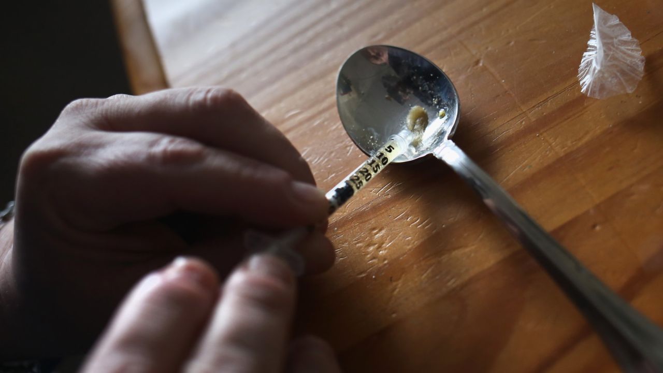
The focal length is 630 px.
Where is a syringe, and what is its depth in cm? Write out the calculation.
Pixel: (334, 201)
Endpoints: (249, 252), (411, 134)
Span in pixels = √((411 − 249)² + (252 − 134)²) = 200 px
Real span ≈ 6.7 cm
Depth = focal length × real span ÷ span in pixels = 630 × 6.7 ÷ 200 = 21.1 cm
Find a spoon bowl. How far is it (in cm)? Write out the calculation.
Pixel: (393, 97)
Endpoints: (337, 80), (457, 119)
Span in pixels = √((457 − 337)² + (119 − 80)²) = 126 px
Real span ≈ 4.9 cm
Depth = focal length × real span ÷ span in pixels = 630 × 4.9 ÷ 126 = 24.5 cm
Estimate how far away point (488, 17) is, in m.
0.26
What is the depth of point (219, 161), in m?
0.19
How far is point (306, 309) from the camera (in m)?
0.21
